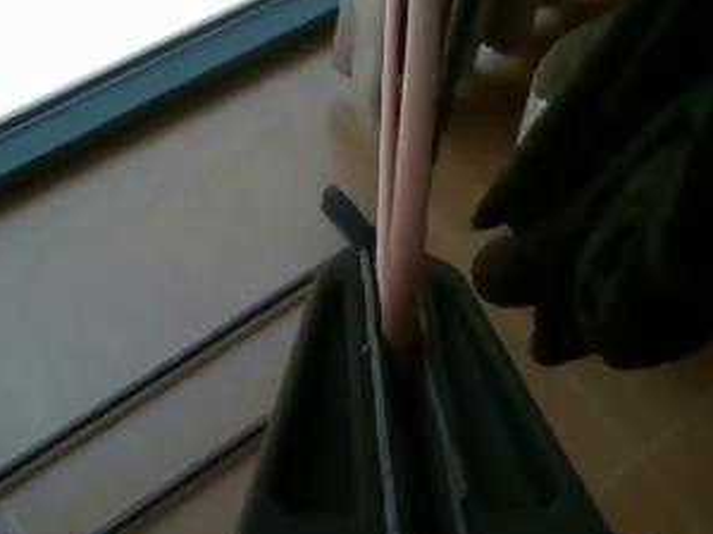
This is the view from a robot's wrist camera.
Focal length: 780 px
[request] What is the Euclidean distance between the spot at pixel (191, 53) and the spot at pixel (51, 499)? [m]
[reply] roughly 0.86 meters
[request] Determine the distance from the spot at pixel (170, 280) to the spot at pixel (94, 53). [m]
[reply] roughly 0.55 meters
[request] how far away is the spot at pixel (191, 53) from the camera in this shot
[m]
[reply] roughly 1.50 meters
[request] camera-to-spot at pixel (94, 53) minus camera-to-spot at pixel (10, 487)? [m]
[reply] roughly 0.43 meters
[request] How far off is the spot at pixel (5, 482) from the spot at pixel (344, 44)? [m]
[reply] roughly 0.93 meters
